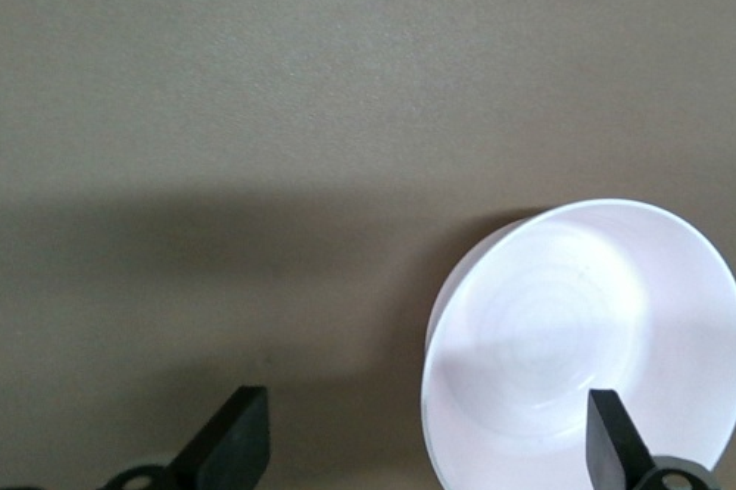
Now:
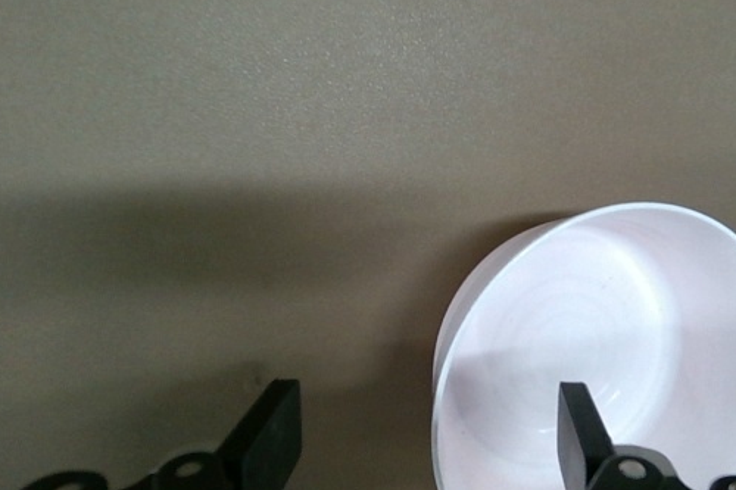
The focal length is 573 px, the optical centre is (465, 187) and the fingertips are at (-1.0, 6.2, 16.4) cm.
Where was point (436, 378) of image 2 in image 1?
[424, 360]
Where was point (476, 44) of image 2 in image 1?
[462, 58]
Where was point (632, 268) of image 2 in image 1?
[606, 259]
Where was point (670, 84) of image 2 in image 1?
[641, 91]
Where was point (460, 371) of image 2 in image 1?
[450, 352]
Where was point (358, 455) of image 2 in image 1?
[359, 428]
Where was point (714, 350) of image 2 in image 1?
[681, 337]
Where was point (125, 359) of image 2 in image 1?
[149, 344]
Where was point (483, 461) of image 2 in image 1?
[473, 434]
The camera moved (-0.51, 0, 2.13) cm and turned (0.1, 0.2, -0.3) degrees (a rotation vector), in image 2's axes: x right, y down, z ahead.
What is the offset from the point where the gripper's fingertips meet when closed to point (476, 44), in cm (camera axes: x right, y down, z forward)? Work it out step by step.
Same point in image 1: (462, 58)
Lens distortion: small
With the camera's turn undone = (462, 58) rotated by (-0.1, -0.2, 0.3) degrees = (461, 59)
Disparity in x = 461 - 476 = -15 px
Pixels from centre = 461 - 465 = -4 px
Depth = (focal length * move right - pixels from centre * move ahead) / disparity = (573 * (-0.51) - (-4) * 2.13) / (-15) = (-292.23 - (-8.52)) / (-15) = -283.71 / (-15) = 18.9 cm
Right of the camera = (x - centre x) * depth / focal length = (476 - 465) * 18.9 / 573 = 0.4 cm
Down from the camera = (y - centre y) * depth / focal length = (44 - 187) * 18.9 / 573 = -4.7 cm
Offset = (right, down, depth) - fingertips = (0.4, -4.7, 18.9) - (-1.0, 6.2, 16.4) = (1.4, -10.9, 2.5) cm
Between the fingers? no
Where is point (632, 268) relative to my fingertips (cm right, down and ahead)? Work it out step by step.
Same point in image 1: (606, 259)
Lens distortion: small
With the camera's turn undone = (606, 259) rotated by (-0.1, -0.2, 0.3) degrees = (604, 261)
Disparity in x = 604 - 632 = -28 px
Pixels from centre = 604 - 465 = 139 px
Depth = (focal length * move right - pixels from centre * move ahead) / disparity = (573 * (-0.51) - 139 * 2.13) / (-28) = (-292.23 - 296.07) / (-28) = -588.3 / (-28) = 21.0 cm
Right of the camera = (x - centre x) * depth / focal length = (632 - 465) * 21.0 / 573 = 6.1 cm
Down from the camera = (y - centre y) * depth / focal length = (268 - 187) * 21.0 / 573 = 3.0 cm
Offset = (right, down, depth) - fingertips = (6.1, 3.0, 21.0) - (-1.0, 6.2, 16.4) = (7.1, -3.2, 4.6) cm
Between the fingers? no
